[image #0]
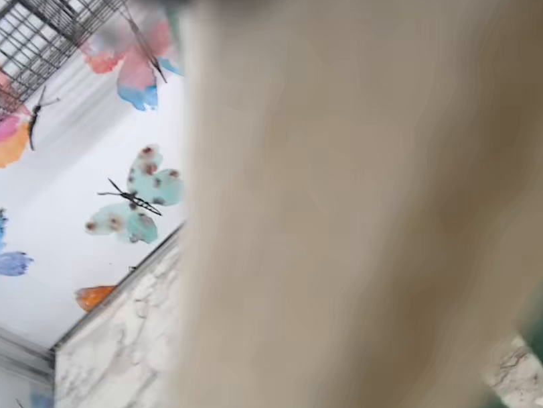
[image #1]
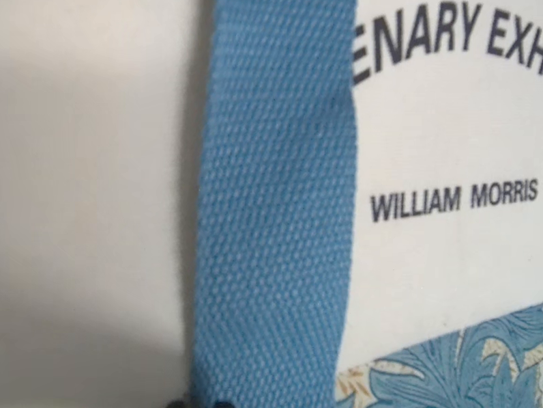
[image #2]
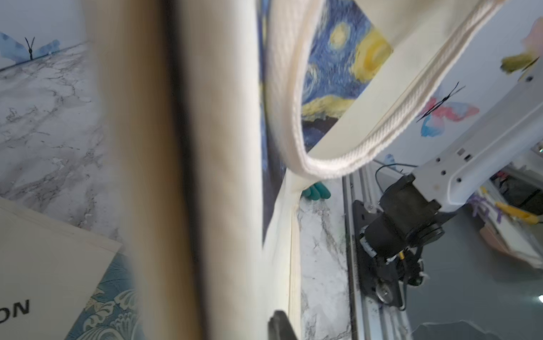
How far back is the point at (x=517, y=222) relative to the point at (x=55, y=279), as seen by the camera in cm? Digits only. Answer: 53.0
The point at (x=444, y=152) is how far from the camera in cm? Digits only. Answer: 34.7
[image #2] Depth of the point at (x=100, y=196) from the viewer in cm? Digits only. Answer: 32.9
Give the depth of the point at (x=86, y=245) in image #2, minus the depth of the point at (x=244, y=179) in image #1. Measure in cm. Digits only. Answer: 18.4
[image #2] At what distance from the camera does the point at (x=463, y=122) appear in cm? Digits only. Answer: 65.3
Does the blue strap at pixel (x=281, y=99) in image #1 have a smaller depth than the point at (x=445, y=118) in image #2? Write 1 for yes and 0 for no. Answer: 1
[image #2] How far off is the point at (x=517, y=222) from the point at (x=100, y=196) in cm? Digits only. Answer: 106.8
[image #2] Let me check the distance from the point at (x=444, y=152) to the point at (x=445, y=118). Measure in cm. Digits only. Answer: 37.8
